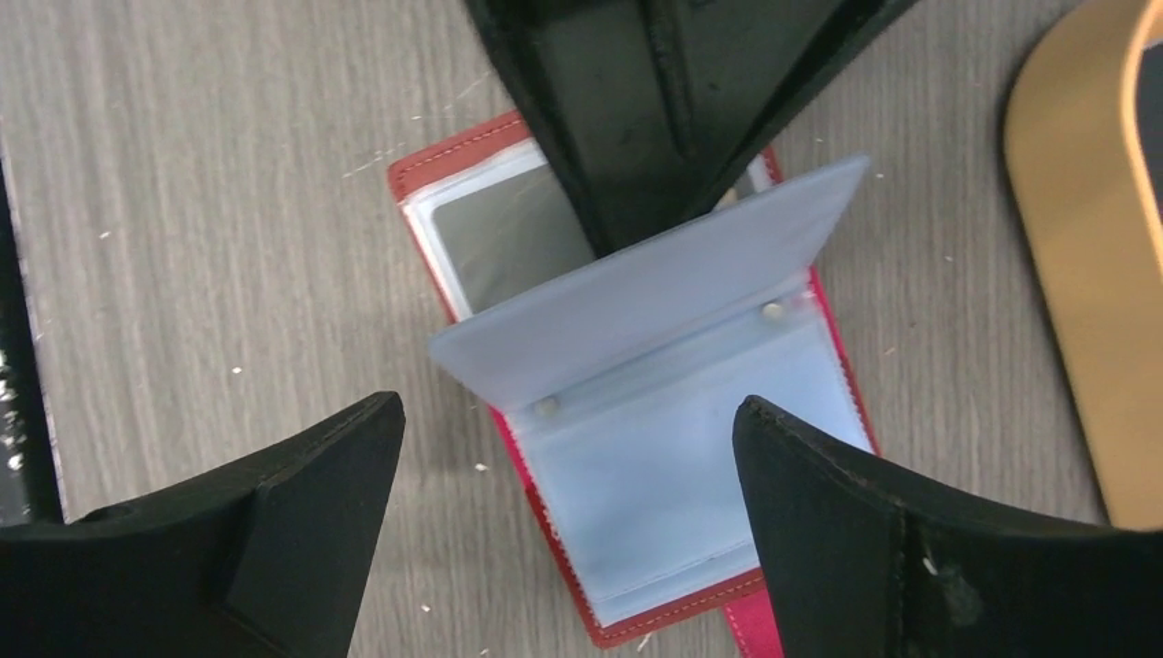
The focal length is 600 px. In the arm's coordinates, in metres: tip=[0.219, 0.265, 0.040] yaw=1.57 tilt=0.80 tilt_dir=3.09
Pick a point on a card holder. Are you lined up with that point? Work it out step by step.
Card holder: pixel (616, 350)
Spot straight below the gripper: (560, 395)
Gap right in the image ≈ 0.015 m
Gap up in the image ≈ 0.014 m
Image right, in the arm's axes = (cos(yaw), sin(yaw)) = (cos(1.57), sin(1.57)) = (0.001, 1.000)
Image up, in the arm's axes = (-sin(yaw), cos(yaw)) = (-1.000, 0.001)
Move = gap right * image right + gap up * image up = 0.015 * (0.001, 1.000) + 0.014 * (-1.000, 0.001) = (-0.014, 0.015) m
New position = tip + move = (0.219, 0.265) + (-0.014, 0.015) = (0.205, 0.280) m
Length of the move = sqrt((-0.014)^2 + 0.015^2) = 0.021 m
Lined up (within 0.02 m)? 0.021 >= 0.02, so no
